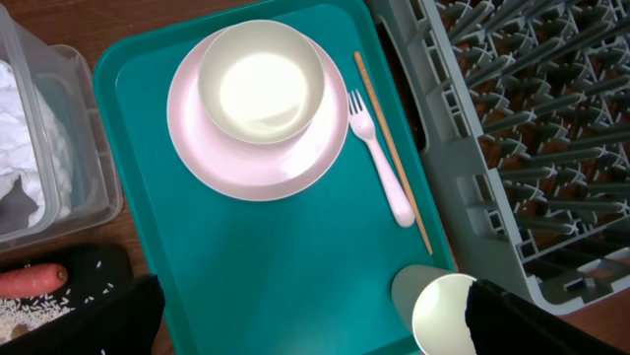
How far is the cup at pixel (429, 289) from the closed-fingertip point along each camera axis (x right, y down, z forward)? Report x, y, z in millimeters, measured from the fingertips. (98, 61, 177)
